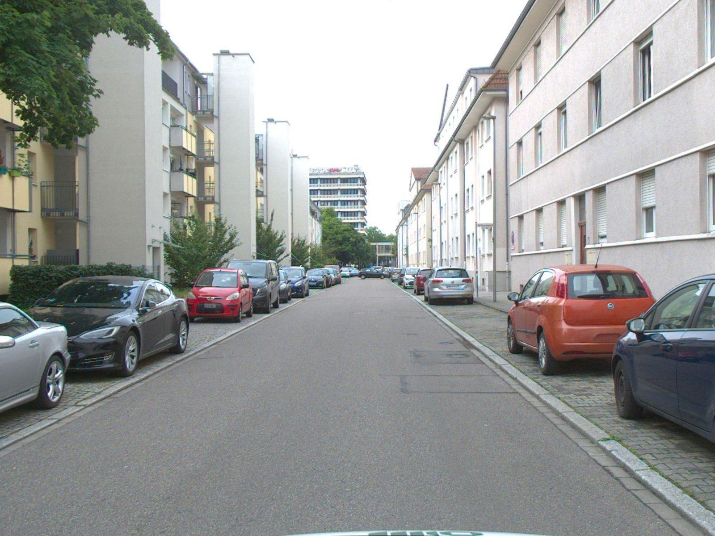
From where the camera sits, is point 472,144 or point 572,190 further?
point 472,144

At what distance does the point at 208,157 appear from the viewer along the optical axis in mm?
57618

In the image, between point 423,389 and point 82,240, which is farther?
point 82,240

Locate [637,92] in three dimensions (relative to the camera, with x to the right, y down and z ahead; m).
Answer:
(6.66, -3.98, 16.91)

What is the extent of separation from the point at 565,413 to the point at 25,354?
587cm

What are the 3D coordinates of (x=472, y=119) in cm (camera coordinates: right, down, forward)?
(714, -875, 4441)

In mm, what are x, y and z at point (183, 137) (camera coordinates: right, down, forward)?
(-11163, -8012, 46828)

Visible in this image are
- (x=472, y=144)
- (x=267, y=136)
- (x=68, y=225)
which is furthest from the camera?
(x=267, y=136)

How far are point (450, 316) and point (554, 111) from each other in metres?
7.89

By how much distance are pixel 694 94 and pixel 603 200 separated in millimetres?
6164

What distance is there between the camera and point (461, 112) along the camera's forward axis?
51.2 metres

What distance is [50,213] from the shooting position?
1121 inches

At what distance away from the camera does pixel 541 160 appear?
27.3 m

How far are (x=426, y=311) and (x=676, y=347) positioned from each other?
18653mm

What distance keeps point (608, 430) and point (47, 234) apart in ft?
87.7

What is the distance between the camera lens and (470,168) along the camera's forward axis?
47.8m

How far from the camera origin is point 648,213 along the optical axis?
16820 mm

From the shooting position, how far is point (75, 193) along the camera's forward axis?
31.8 meters

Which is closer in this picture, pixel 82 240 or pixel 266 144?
pixel 82 240

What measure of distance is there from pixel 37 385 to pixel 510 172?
26.5m

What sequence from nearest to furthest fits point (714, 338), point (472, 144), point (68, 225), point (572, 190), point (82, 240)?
1. point (714, 338)
2. point (572, 190)
3. point (82, 240)
4. point (68, 225)
5. point (472, 144)

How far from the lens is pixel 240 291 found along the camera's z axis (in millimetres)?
22001

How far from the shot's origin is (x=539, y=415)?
301 inches
